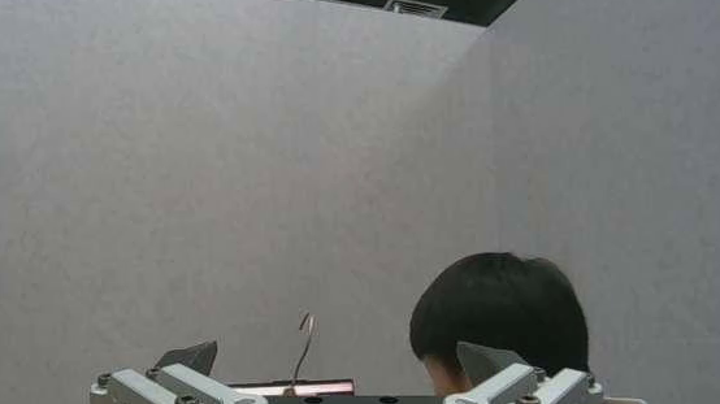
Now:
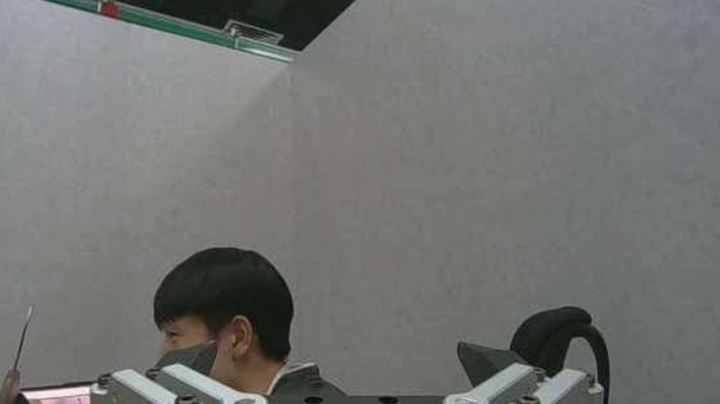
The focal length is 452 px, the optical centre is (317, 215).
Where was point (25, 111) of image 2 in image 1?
[224, 100]
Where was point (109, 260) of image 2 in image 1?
[306, 252]
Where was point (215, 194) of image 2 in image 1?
[410, 179]
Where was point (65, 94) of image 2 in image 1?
[259, 80]
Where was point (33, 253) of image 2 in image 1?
[236, 245]
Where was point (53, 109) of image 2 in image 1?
[249, 97]
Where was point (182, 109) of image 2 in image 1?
[373, 88]
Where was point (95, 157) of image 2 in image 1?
[289, 144]
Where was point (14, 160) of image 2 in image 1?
[217, 151]
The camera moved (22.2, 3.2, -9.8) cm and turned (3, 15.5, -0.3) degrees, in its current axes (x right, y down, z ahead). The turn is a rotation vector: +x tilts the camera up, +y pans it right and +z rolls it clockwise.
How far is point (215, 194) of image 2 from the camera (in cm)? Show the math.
In image 1: (410, 179)
Lens distortion: small
Without the rotation = (410, 179) rotated by (-3, -15.5, 0.3) degrees = (286, 203)
Disparity in x = 286 - 215 = 71 px
Pixels from centre = 286 - 317 = -31 px
Depth = (focal length * move right - pixels from centre * move ahead) / disparity = (452 * 22.2 - (-31) * (-9.8)) / 71 = (10034.4 - 303.8) / 71 = 9730.6 / 71 = 137.1 cm
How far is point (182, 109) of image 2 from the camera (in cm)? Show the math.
In image 1: (373, 88)
Lens distortion: small
Without the rotation = (373, 88) rotated by (-3, -15.5, 0.3) degrees = (251, 113)
Disparity in x = 251 - 182 = 69 px
Pixels from centre = 251 - 317 = -66 px
Depth = (focal length * move right - pixels from centre * move ahead) / disparity = (452 * 22.2 - (-66) * (-9.8)) / 69 = (10034.4 - 646.8) / 69 = 9387.6 / 69 = 136.1 cm
